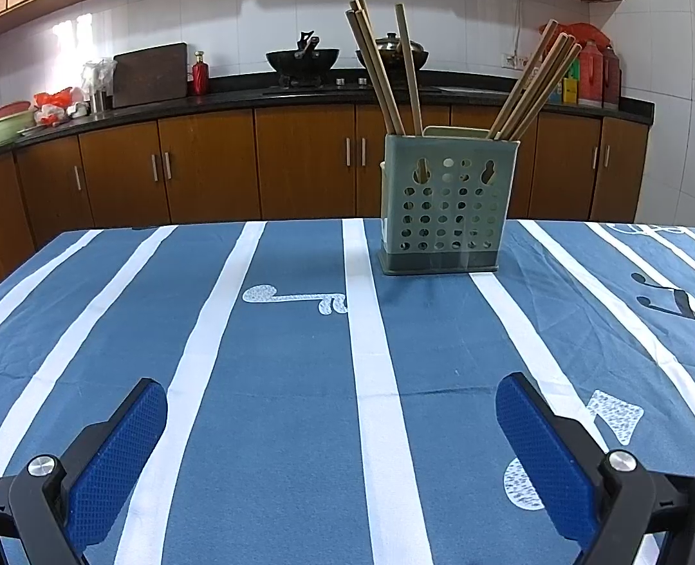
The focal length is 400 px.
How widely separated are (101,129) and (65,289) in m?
1.270

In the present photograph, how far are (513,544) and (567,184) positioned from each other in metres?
1.826

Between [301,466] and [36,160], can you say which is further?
[36,160]

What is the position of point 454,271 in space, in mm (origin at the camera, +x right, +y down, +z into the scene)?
(113, -11, 412)

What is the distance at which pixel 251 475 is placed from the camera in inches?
7.83

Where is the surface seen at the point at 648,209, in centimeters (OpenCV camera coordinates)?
(158.9, -36.0, 162.5)

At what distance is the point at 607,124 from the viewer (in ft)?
4.854

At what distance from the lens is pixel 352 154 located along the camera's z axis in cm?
146.3

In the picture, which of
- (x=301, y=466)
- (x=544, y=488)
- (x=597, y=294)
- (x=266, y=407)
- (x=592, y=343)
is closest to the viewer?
(x=544, y=488)

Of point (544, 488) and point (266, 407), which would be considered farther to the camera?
point (266, 407)

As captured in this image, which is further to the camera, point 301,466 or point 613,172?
point 613,172

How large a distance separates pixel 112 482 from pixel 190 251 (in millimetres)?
414

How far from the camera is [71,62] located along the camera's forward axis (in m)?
1.541

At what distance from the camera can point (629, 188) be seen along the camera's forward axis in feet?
5.399

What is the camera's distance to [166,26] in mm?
1560

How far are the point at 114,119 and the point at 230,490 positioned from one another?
5.133 ft

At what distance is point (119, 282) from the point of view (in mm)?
387

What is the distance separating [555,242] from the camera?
48.6 centimetres

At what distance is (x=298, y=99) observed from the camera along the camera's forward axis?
4.393ft

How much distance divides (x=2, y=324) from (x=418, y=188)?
0.455 meters

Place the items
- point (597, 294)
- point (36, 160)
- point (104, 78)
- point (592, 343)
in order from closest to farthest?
point (592, 343) → point (597, 294) → point (36, 160) → point (104, 78)

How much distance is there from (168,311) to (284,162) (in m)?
1.209

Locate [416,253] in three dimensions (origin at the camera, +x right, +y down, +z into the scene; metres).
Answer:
(0.070, -0.029, 0.400)
